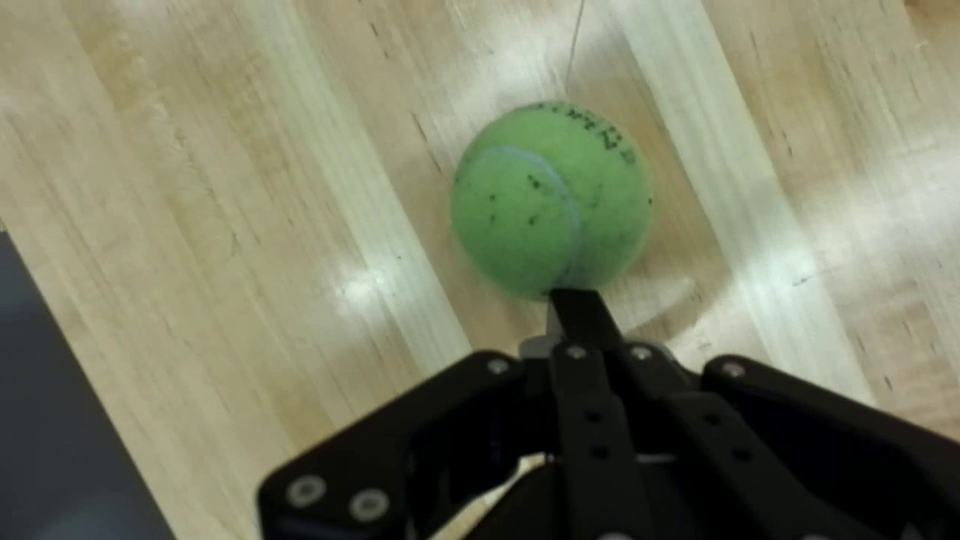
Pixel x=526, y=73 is 0.0cm above the table.
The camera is 22.1cm above the table.
